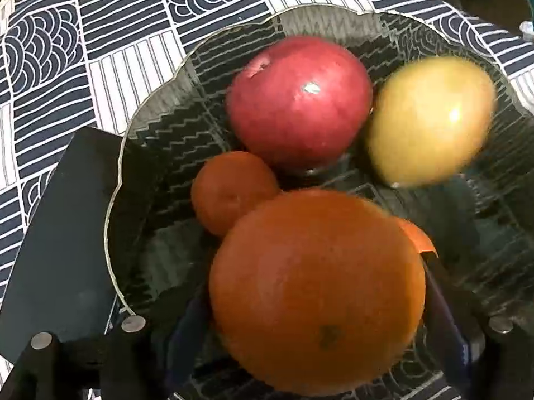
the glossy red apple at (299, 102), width ~2.5 in
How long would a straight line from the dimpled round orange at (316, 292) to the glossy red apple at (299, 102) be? ~3.6 in
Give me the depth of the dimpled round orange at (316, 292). ~3.0 in
